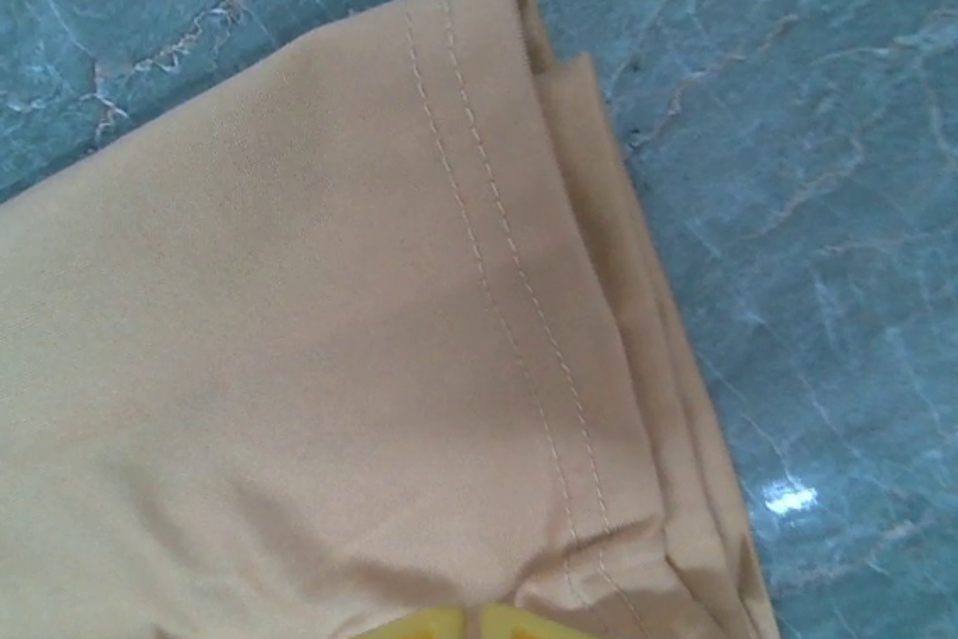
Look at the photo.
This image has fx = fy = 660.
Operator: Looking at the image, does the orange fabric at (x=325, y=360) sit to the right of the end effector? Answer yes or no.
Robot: no
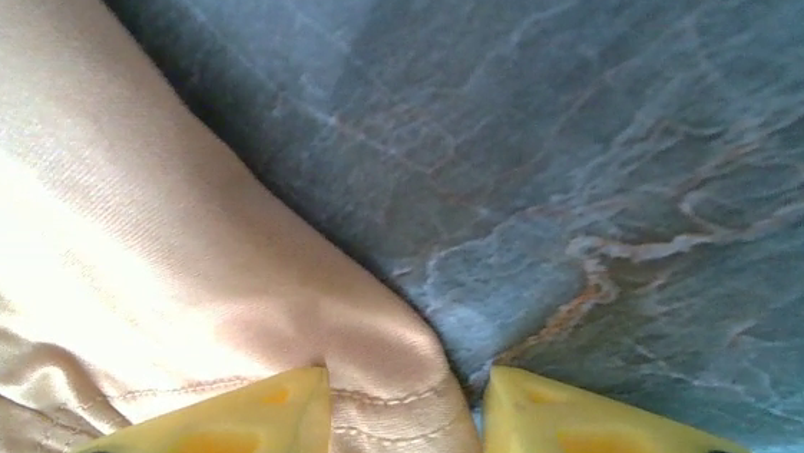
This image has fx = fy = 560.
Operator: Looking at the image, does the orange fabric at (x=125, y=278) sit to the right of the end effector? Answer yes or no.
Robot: no
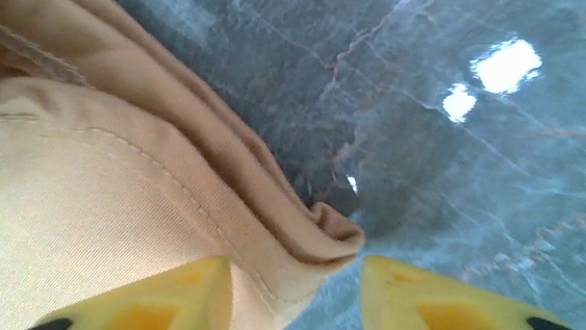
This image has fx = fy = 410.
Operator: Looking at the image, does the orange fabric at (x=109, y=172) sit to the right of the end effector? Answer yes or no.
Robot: no
